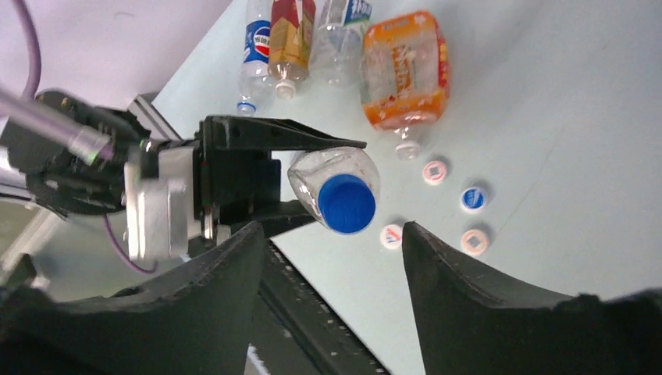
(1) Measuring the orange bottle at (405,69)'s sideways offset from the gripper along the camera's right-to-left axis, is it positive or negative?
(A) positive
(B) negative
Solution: (B) negative
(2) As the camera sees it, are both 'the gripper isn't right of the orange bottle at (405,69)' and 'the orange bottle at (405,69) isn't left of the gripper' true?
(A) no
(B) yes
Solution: (B) yes
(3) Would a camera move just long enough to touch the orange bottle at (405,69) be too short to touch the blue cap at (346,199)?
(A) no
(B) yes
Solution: (A) no
